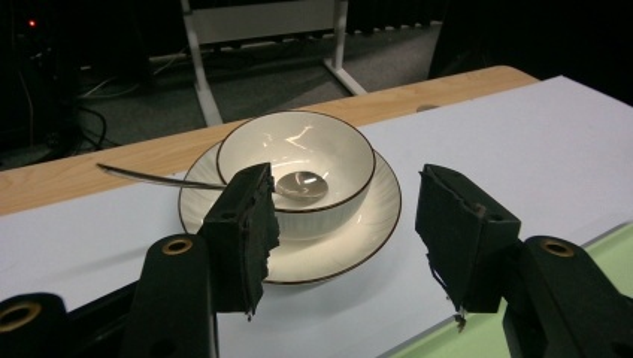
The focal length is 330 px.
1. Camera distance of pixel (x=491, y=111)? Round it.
Roughly 43cm
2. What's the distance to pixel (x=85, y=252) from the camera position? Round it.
Roughly 25cm
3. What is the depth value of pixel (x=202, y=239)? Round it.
Roughly 7cm
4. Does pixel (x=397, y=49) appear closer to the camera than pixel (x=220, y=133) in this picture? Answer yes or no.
No
